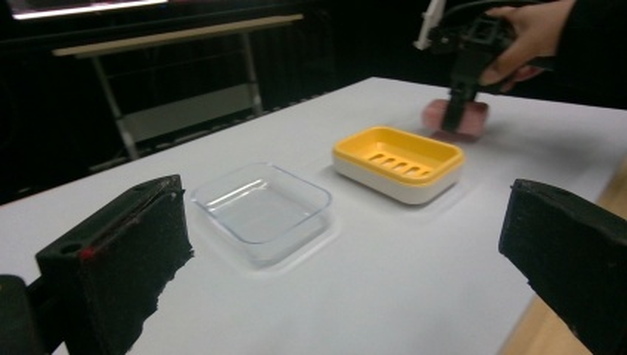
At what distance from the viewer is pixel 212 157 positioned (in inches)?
18.64

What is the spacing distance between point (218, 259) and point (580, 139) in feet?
1.532

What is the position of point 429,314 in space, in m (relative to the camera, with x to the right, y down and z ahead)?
(0.078, 0.092, 0.216)

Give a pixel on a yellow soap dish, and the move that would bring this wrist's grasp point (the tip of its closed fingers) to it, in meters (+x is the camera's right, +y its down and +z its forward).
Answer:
(398,160), offset (0.092, -0.028, 0.272)

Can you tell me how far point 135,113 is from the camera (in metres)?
1.671

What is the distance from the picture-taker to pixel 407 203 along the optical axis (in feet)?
1.029

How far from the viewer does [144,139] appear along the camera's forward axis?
175.7 centimetres

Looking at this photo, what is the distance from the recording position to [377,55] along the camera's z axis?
1.387 metres

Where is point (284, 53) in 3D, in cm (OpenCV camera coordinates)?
(-19.2, -81.8, 211.6)

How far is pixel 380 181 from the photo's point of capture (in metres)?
0.327

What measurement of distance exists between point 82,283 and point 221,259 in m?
0.239

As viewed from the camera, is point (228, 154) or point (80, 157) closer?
point (228, 154)

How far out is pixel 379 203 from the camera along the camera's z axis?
0.333m

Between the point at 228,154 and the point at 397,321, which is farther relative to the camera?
the point at 228,154

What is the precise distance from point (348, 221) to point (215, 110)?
1748 mm

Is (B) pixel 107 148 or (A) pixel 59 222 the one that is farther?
(B) pixel 107 148

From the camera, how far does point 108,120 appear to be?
1.644m

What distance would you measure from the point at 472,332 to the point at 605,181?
25.7cm
